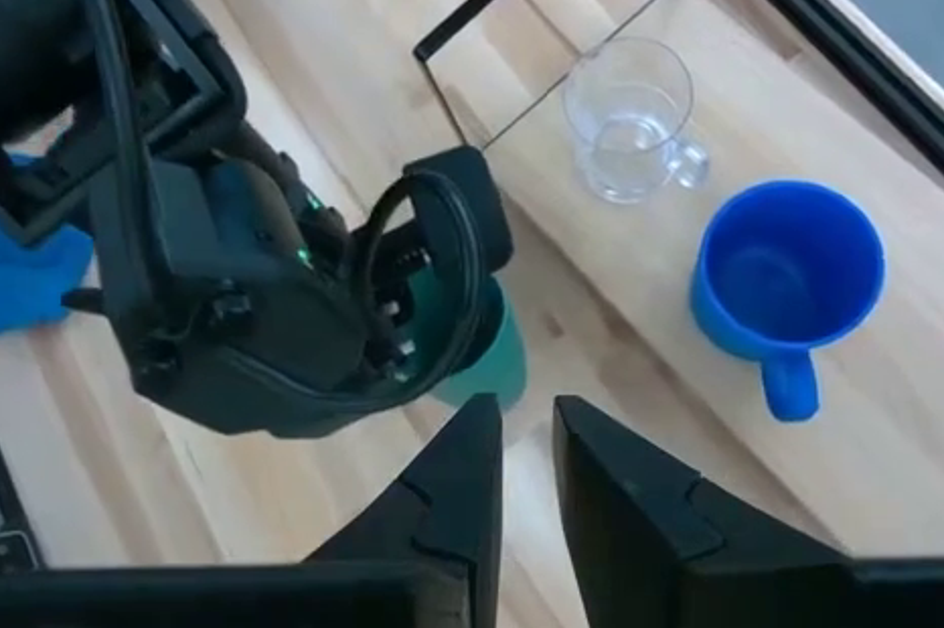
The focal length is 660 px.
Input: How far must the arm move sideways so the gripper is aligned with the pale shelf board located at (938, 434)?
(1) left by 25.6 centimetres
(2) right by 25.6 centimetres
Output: (2) right by 25.6 centimetres
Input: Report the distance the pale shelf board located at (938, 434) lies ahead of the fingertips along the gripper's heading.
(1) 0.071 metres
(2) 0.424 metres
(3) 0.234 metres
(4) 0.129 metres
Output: (3) 0.234 metres
